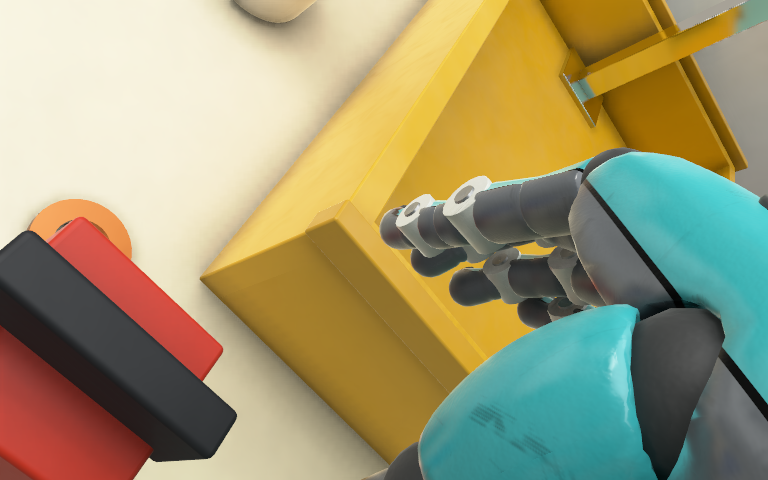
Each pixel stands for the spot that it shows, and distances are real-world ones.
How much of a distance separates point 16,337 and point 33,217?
320mm

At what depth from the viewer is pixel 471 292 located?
141mm

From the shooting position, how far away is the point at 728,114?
1.26 m

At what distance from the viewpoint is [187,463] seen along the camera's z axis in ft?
1.49

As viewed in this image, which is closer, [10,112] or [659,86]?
[10,112]

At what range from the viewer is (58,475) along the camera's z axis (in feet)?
0.47

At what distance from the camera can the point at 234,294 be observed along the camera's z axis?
497mm

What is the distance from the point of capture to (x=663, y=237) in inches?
2.57

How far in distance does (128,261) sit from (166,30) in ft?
1.43

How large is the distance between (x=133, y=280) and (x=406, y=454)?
123 millimetres

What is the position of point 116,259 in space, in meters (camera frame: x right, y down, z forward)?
(-0.072, 0.005, 0.168)

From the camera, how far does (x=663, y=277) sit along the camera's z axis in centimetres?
6.2

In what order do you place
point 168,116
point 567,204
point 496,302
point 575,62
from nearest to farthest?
point 567,204 < point 168,116 < point 496,302 < point 575,62

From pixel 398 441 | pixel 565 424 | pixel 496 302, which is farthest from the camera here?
pixel 496 302

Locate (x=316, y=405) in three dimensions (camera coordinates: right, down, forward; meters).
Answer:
(-0.060, 0.147, 0.553)

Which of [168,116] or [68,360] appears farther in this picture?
[168,116]

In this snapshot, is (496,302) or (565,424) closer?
(565,424)

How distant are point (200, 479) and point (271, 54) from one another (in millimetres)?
403

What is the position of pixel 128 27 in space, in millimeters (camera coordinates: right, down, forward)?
(-213, -177, 517)

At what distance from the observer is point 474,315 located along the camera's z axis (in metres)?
0.72

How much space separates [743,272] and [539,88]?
1.02 m

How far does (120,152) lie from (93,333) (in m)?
0.38

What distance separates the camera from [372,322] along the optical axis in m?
0.45
